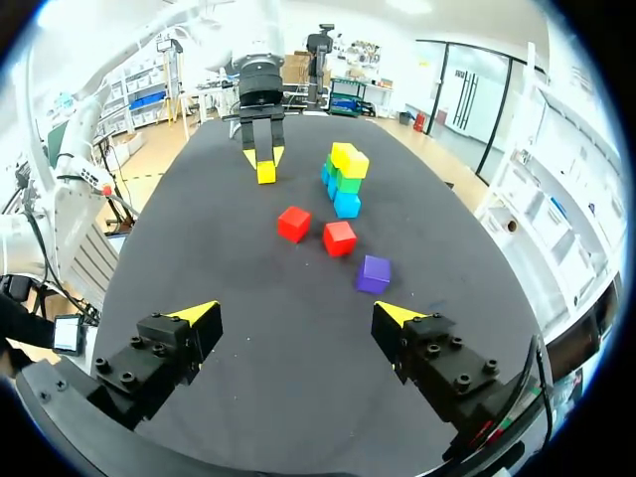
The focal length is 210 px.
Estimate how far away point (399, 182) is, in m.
0.405
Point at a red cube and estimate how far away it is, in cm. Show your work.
Position in the image: (339, 238)
Edge pixels: (335, 222), (344, 254)
Size in pixels = √((344 − 335)² + (254 − 222)²) = 33 px
Physical size ≈ 4.0 cm
Distance = focal length × physical size / size in pixels = 210 × 4.0 / 33 = 25.5 cm
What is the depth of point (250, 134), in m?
0.328
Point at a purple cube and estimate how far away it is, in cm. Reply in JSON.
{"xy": [374, 275], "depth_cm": 20.6}
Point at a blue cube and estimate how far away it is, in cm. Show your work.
Position in the image: (348, 204)
Edge pixels: (334, 205), (360, 205)
Size in pixels = 360 − 334 = 26 px
Physical size ≈ 3.8 cm
Distance = focal length × physical size / size in pixels = 210 × 3.8 / 26 = 30.7 cm
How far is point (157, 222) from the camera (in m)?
0.274
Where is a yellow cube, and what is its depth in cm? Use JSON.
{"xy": [356, 168], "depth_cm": 27.2}
